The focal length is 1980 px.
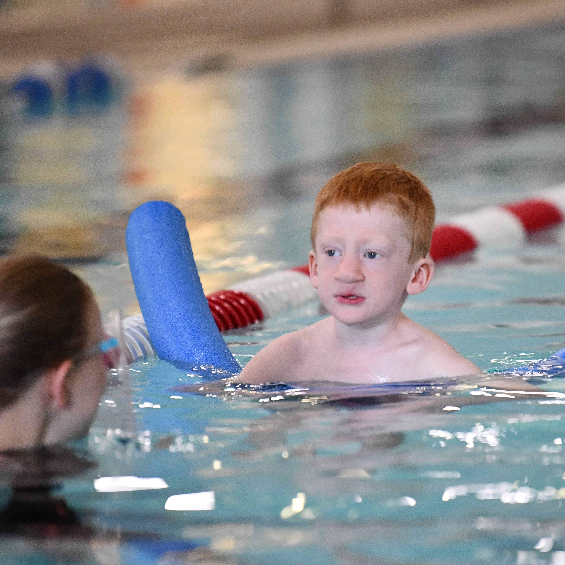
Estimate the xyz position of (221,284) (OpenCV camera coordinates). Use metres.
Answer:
(-0.27, 0.01, 8.71)

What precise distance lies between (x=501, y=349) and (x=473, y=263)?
3050mm

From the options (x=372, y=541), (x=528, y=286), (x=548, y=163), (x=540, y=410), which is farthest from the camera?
(x=548, y=163)

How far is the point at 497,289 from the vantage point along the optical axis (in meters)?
8.34

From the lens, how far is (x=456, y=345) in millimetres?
6680

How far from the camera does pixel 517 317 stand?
7.42m

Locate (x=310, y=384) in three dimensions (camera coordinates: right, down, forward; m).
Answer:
(0.08, 0.28, 5.41)

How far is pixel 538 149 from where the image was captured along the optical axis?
1675 cm

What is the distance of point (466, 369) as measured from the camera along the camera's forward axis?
525cm

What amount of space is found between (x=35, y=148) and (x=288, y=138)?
2.45 metres

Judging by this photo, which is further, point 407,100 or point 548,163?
point 407,100

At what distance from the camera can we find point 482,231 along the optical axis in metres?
10.3

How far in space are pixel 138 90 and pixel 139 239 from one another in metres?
23.1

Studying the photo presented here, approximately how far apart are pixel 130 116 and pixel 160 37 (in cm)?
1947

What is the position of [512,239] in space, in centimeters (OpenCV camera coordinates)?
(120, -22, 1035)

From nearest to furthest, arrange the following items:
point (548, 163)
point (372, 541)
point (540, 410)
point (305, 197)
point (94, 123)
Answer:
point (372, 541) < point (540, 410) < point (305, 197) < point (548, 163) < point (94, 123)

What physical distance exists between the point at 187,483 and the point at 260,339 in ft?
10.0

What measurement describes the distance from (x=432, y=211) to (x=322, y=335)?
528 mm

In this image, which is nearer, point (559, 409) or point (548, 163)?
point (559, 409)

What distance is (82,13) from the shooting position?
143 ft

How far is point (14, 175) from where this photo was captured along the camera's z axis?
15.8 meters

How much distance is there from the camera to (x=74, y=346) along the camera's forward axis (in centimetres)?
384
